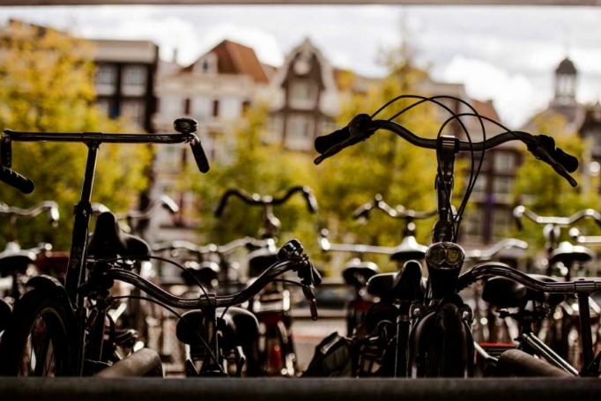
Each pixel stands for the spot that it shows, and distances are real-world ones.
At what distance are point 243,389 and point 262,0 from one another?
4.64 m

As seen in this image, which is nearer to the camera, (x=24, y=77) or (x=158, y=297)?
(x=158, y=297)

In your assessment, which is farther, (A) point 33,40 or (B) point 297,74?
(B) point 297,74

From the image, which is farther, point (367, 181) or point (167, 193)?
point (167, 193)

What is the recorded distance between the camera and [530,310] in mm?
3038

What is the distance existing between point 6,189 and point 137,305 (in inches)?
622

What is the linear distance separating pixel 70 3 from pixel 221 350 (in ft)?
12.5

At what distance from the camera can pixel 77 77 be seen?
72.8 feet

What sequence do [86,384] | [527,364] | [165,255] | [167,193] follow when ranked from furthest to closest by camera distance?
[167,193] > [165,255] > [527,364] > [86,384]

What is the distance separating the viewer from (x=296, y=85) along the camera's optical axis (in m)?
37.8

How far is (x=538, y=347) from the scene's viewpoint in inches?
109

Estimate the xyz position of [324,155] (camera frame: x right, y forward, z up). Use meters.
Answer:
(0.07, 2.55, 0.14)

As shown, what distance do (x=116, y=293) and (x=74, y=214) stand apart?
98.8 inches

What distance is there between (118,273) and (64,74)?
20580mm

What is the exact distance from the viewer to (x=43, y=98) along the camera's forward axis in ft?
70.4

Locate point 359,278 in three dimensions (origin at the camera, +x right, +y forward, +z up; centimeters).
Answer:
(35, 495, -45)

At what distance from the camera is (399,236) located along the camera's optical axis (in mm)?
20538

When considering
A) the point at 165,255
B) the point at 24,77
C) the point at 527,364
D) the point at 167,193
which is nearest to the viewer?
the point at 527,364

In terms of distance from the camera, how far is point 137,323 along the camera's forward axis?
6.26 metres

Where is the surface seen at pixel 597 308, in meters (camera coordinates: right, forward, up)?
(2.10, 5.98, -0.76)

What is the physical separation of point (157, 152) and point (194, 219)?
3.32 meters

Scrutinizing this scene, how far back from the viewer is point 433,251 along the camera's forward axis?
2266 millimetres

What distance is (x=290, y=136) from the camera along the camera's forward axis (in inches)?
1463
